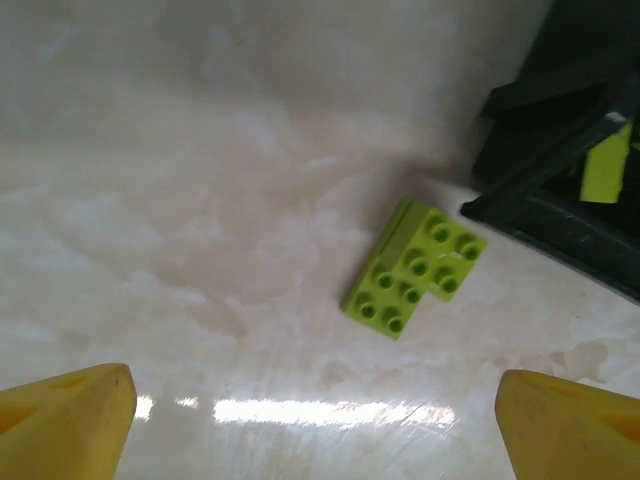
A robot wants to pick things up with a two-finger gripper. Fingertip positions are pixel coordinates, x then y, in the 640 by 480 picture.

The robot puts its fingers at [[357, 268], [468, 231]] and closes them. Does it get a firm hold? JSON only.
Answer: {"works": false, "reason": "blocked"}

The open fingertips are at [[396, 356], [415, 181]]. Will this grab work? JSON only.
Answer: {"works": true}

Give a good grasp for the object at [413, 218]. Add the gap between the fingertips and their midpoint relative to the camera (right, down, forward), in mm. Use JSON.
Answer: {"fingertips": [[345, 226], [455, 310]], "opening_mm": 72, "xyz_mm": [43, 13, 188]}

